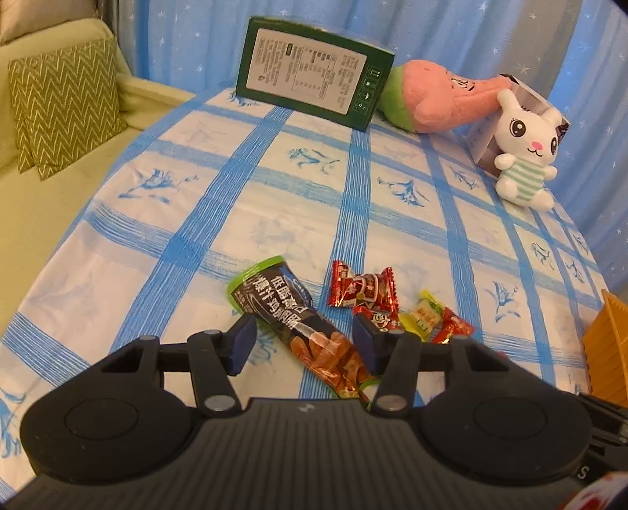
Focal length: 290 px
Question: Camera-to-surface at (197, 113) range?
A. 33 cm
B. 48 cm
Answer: A

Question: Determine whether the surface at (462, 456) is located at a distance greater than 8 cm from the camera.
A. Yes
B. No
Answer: B

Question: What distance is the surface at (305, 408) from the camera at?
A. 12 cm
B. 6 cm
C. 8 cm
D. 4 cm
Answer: B

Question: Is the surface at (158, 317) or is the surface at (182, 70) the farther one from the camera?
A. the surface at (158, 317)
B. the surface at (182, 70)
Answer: B

